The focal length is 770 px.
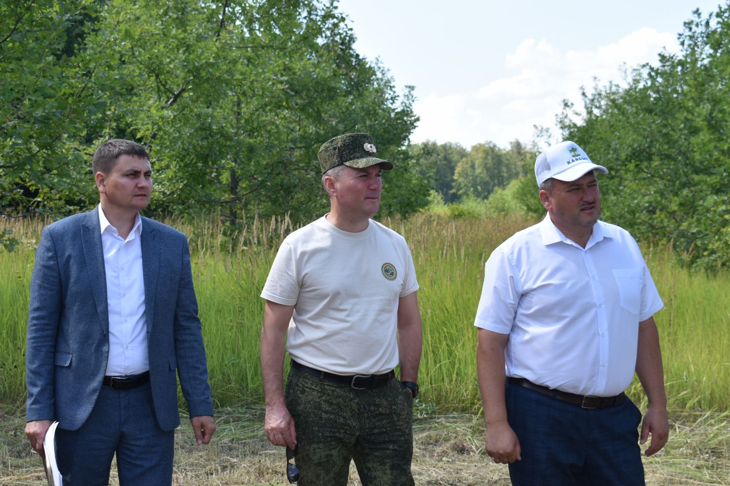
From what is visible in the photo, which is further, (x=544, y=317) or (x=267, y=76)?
(x=267, y=76)

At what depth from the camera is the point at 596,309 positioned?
2786 millimetres

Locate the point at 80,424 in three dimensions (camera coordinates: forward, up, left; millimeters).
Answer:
(2770, -653, 1021)

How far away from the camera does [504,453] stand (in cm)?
277

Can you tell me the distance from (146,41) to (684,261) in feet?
27.1

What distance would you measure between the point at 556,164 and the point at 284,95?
372 inches

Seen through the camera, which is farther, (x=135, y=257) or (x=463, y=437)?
(x=463, y=437)

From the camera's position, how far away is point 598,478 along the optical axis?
9.02ft

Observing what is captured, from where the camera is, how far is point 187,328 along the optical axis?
10.2 feet

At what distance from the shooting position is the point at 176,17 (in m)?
11.4

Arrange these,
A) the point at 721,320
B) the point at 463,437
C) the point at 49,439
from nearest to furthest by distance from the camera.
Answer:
the point at 49,439, the point at 463,437, the point at 721,320

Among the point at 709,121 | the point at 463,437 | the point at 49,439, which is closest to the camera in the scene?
the point at 49,439

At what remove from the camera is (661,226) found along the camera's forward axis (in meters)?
14.6

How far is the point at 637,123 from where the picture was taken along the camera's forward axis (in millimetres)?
15286

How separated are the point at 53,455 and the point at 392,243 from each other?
1520mm

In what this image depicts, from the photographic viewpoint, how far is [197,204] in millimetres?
11221

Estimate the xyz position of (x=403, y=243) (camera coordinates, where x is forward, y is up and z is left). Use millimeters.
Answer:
(3351, -4, -169)

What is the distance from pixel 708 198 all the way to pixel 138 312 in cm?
914

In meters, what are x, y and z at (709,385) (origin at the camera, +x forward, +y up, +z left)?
(6.28, -1.17, -2.82)

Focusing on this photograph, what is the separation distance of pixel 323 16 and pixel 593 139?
1115 centimetres

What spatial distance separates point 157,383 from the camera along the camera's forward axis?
289cm

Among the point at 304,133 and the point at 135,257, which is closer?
the point at 135,257

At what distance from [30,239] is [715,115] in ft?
29.3
